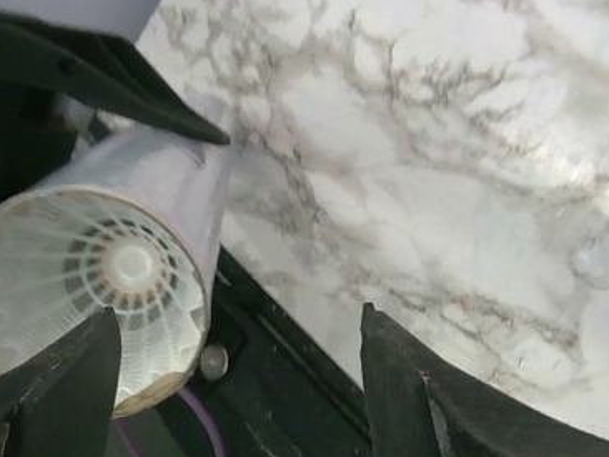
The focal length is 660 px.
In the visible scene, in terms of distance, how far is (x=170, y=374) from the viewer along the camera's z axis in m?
0.177

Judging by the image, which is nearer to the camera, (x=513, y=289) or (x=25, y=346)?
(x=25, y=346)

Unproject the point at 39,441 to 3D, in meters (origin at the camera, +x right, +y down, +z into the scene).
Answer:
(-0.039, 0.031, 0.093)

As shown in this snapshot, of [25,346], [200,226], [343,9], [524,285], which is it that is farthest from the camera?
[343,9]

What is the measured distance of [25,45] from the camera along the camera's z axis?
0.244 metres

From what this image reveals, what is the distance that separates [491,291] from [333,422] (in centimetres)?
14.6

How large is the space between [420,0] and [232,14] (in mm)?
200

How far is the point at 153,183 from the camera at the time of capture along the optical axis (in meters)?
0.200

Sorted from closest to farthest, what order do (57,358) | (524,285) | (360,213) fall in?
(57,358) → (524,285) → (360,213)

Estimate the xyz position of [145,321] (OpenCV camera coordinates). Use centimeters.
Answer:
(-4.5, 2.7, 18.4)

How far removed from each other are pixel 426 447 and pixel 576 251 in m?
0.337

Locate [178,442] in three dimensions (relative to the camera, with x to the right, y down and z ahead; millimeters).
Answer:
(-106, 180, 539)

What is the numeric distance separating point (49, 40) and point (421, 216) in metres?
0.280

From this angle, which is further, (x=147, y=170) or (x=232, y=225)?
(x=232, y=225)

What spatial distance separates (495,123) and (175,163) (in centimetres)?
26.7

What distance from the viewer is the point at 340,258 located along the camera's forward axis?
489mm

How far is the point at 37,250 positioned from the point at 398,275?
31.9 cm

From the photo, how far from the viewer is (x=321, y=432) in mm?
468

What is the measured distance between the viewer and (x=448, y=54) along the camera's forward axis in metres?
0.474

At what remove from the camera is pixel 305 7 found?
1.855ft

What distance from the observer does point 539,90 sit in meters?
0.429

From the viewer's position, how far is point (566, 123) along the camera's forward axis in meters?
0.414

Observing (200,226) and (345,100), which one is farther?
(345,100)
